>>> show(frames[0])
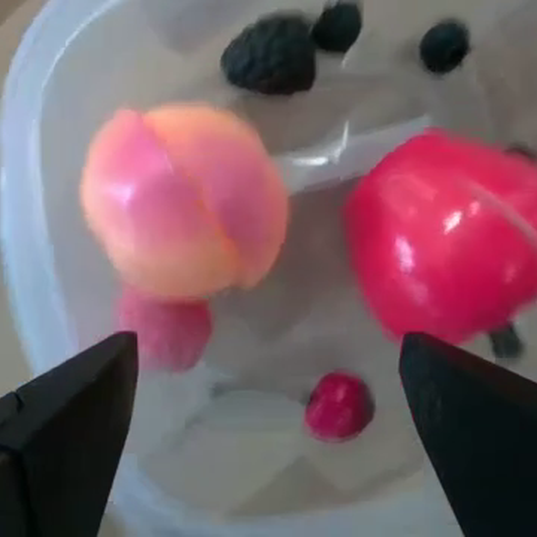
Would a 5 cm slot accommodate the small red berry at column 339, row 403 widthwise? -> Yes.
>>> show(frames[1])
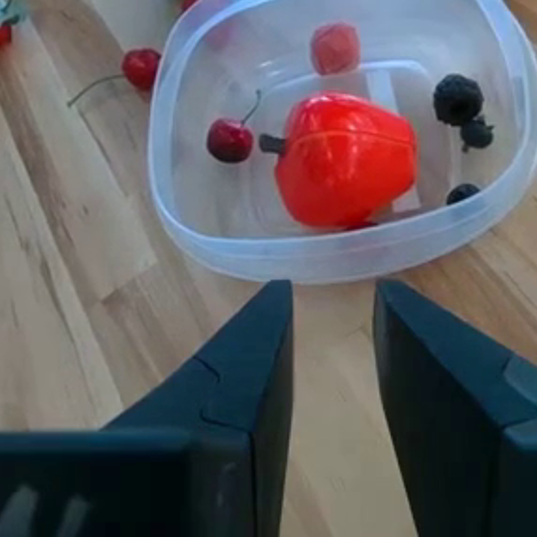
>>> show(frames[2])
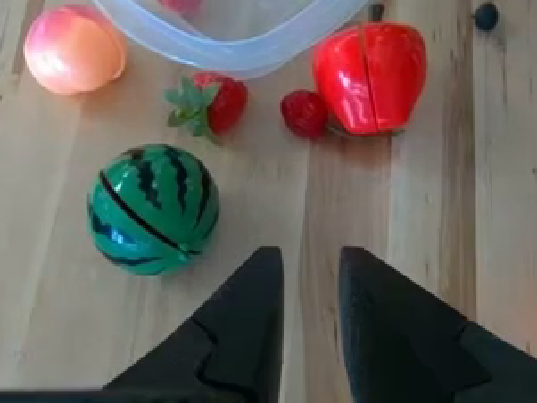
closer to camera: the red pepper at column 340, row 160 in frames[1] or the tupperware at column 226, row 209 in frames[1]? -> The red pepper, it seems.
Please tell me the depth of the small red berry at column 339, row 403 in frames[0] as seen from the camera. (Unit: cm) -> About 16.7 cm from the camera.
